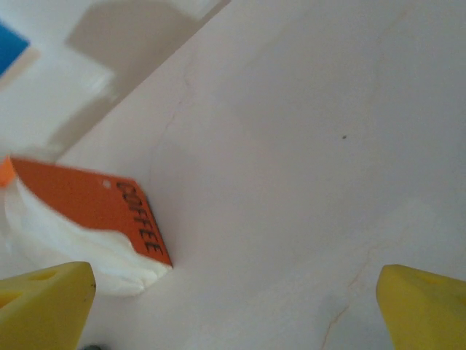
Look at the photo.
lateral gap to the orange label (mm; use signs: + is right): -127
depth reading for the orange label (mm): 267
